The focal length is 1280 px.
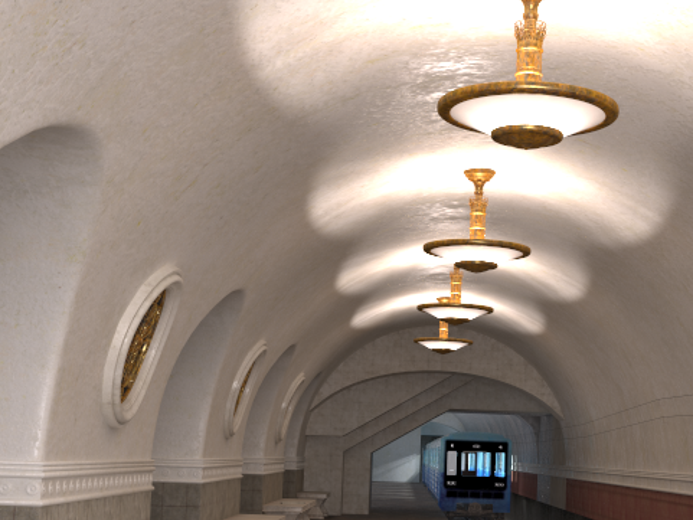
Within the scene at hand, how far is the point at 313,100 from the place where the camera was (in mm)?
8590

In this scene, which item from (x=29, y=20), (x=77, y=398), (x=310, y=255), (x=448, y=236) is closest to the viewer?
(x=29, y=20)

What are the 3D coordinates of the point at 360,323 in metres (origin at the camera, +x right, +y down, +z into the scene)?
(0.25, 1.10, 22.14)

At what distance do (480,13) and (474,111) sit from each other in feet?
3.48

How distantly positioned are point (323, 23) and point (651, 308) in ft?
26.2

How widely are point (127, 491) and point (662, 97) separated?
4902 mm

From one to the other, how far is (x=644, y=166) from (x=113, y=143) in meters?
5.04

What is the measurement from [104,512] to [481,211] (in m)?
4.61

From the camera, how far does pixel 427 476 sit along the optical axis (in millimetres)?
56478

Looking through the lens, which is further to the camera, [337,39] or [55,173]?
[337,39]

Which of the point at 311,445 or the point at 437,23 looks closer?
the point at 437,23

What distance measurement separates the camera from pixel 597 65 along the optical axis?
8500 mm

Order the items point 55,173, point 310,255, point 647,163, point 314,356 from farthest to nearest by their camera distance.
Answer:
point 314,356
point 310,255
point 647,163
point 55,173

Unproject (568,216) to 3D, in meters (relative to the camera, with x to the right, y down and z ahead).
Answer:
(2.29, -0.45, 13.13)

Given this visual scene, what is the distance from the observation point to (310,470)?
27.5 meters

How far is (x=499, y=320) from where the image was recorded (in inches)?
907

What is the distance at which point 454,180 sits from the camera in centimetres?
1239

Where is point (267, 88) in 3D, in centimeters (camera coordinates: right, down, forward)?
(-47, -102, 788)

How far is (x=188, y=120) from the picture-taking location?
7446 mm

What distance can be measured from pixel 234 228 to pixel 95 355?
6.98 ft

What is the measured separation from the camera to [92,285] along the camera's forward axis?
781 cm

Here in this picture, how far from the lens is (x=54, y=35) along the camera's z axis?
5388 mm
